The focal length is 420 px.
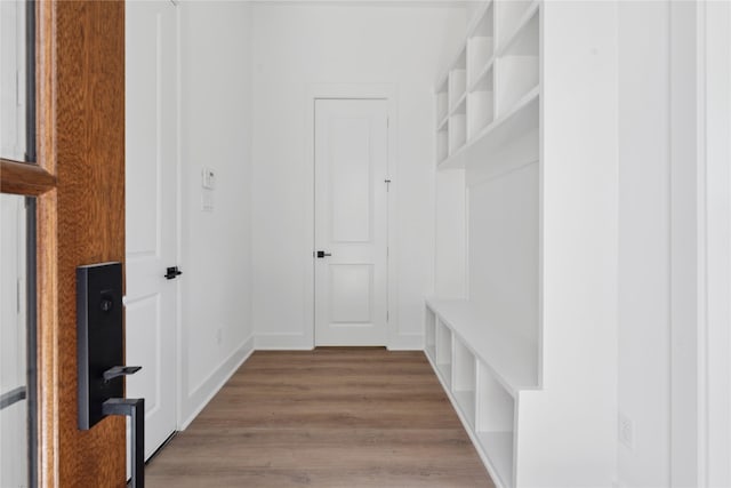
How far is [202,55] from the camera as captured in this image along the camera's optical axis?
2572 mm

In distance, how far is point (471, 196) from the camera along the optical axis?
3.39 metres

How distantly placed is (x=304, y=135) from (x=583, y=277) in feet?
9.43

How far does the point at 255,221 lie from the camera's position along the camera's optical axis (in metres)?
3.83

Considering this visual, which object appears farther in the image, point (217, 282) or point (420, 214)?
point (420, 214)

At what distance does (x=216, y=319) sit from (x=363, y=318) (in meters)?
1.44

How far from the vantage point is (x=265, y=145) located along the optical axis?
3824 mm

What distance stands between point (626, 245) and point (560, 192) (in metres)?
0.32

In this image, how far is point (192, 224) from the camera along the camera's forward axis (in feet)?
7.90

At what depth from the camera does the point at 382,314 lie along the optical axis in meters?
3.86

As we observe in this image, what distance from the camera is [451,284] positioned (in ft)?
12.0

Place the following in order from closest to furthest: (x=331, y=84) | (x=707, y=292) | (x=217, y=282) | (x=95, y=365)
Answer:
(x=95, y=365) < (x=707, y=292) < (x=217, y=282) < (x=331, y=84)

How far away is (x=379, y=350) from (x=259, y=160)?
2.06 m

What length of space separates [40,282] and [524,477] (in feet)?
5.52

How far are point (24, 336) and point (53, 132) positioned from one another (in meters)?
0.20

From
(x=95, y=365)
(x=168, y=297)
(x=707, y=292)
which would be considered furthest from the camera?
(x=168, y=297)

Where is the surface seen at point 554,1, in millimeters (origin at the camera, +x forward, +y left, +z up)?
(1549, -703, 901)

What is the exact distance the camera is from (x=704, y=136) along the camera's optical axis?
1.23 metres

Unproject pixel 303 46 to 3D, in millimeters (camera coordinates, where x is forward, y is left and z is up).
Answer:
(3797, 568, 1802)

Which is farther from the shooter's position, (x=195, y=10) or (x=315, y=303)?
(x=315, y=303)

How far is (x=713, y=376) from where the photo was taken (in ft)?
4.00

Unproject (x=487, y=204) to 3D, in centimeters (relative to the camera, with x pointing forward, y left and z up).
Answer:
(293, -86, 28)

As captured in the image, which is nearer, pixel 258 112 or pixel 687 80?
pixel 687 80
